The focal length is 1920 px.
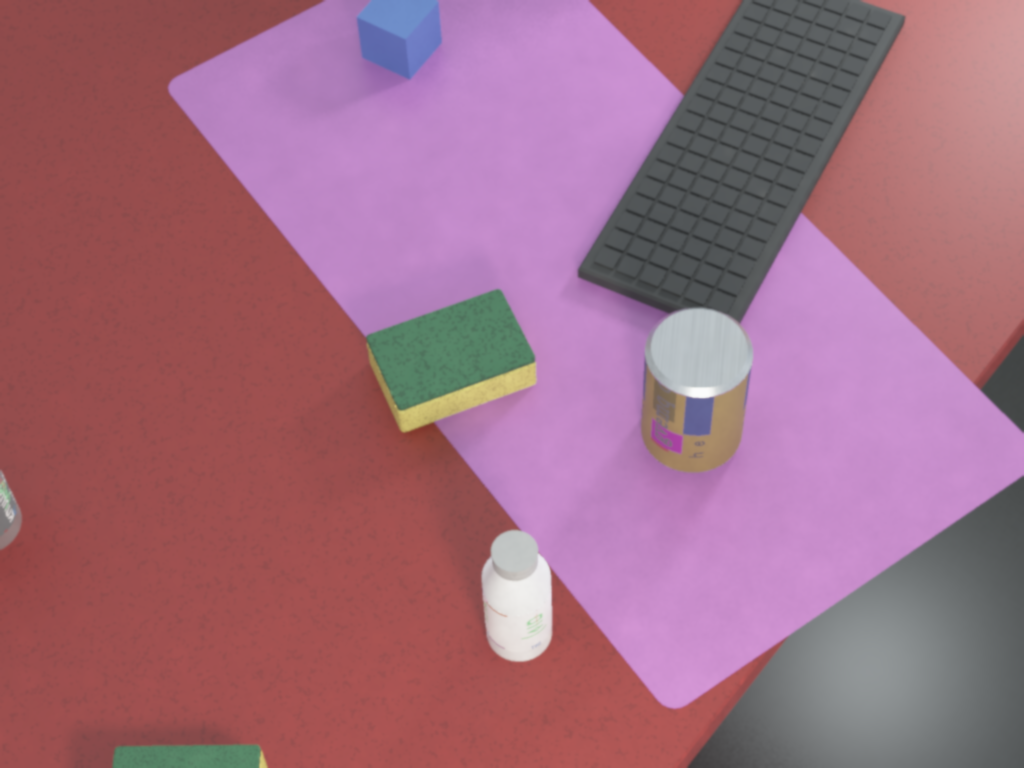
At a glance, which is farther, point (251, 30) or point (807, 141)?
point (251, 30)

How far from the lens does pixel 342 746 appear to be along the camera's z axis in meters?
1.28

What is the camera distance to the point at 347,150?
1.56m

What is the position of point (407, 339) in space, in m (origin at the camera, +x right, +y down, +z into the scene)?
(-0.077, -0.033, 1.414)

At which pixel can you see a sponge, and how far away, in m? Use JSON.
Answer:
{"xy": [451, 359], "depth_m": 1.403}

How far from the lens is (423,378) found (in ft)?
4.58

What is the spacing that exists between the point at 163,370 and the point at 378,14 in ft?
1.16

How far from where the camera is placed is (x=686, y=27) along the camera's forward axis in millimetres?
1625

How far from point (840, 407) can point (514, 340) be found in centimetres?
24.5

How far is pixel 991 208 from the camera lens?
151.1 cm

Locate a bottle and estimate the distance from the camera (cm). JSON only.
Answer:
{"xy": [517, 597], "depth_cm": 123.7}

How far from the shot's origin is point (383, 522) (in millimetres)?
1372

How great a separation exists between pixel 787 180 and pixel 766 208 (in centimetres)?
3.3

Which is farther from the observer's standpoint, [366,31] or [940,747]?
[940,747]

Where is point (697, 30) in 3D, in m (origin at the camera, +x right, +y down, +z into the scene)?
(0.157, -0.299, 1.623)

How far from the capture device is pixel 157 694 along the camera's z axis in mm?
1304

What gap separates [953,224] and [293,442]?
0.54m

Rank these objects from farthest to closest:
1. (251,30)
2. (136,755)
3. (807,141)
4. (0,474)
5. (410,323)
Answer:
1. (251,30)
2. (807,141)
3. (410,323)
4. (0,474)
5. (136,755)

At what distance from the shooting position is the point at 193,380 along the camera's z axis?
1443mm
